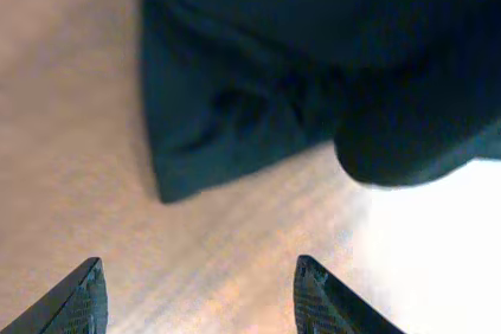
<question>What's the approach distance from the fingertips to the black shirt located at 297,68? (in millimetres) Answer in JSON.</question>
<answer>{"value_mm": 272}</answer>
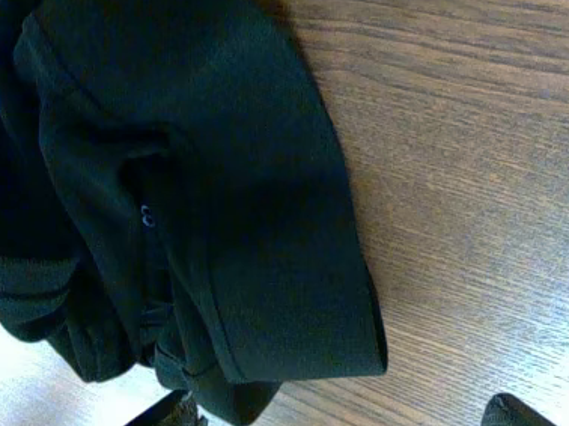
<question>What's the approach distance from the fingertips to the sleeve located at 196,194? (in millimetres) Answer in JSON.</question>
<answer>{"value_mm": 118}</answer>
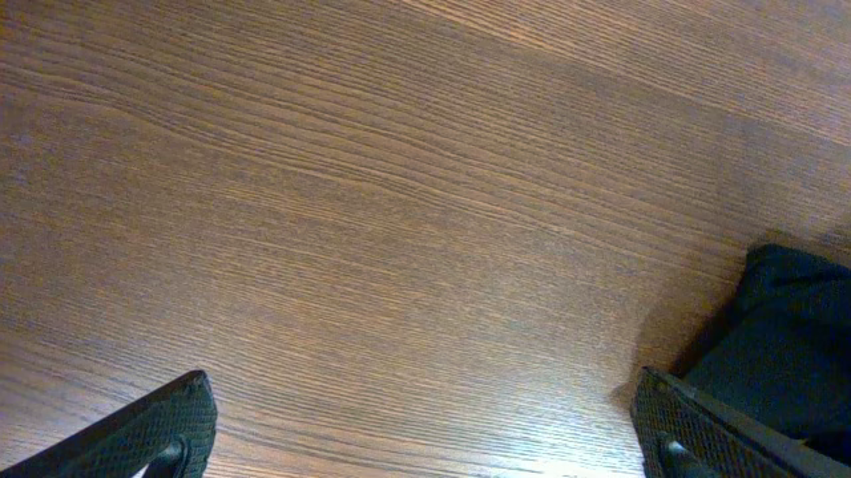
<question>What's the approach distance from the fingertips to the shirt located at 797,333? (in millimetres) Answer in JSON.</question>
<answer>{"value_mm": 150}</answer>
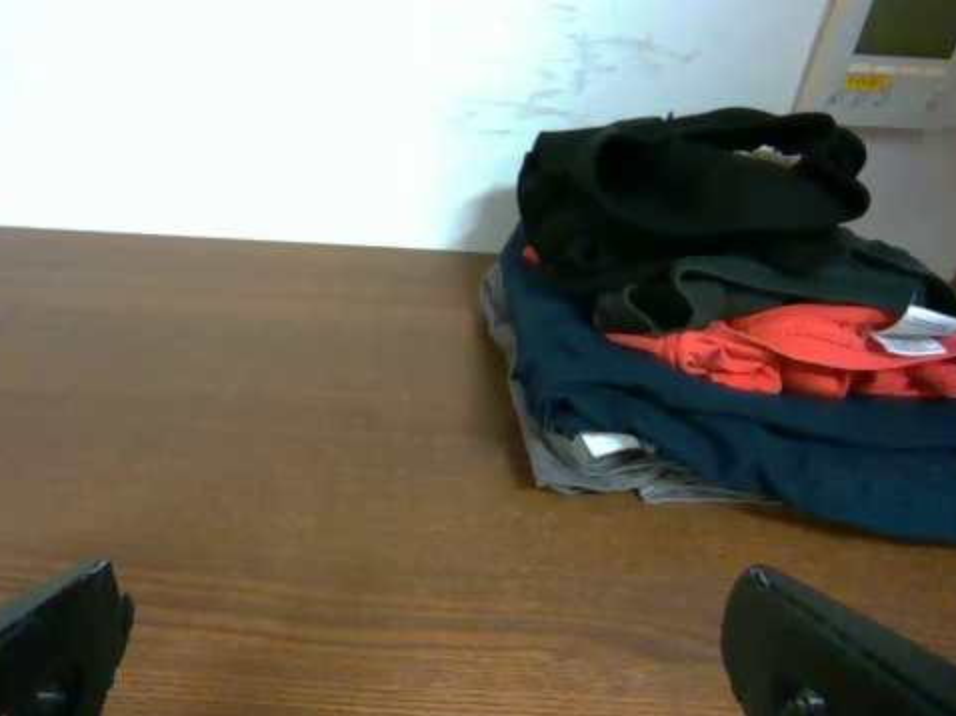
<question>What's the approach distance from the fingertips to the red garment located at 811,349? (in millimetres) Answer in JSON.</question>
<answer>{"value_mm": 247}</answer>
